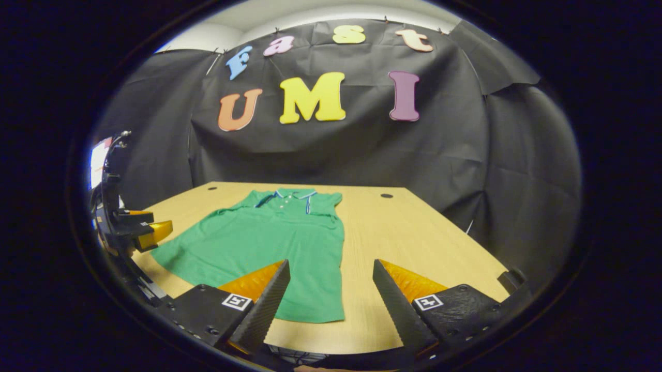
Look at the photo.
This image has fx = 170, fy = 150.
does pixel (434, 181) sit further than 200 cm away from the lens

No.

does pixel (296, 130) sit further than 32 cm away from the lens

Yes.

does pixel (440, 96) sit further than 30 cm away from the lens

Yes.

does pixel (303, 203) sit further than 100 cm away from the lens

No.

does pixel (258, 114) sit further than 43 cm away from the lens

Yes.

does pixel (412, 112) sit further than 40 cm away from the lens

Yes.

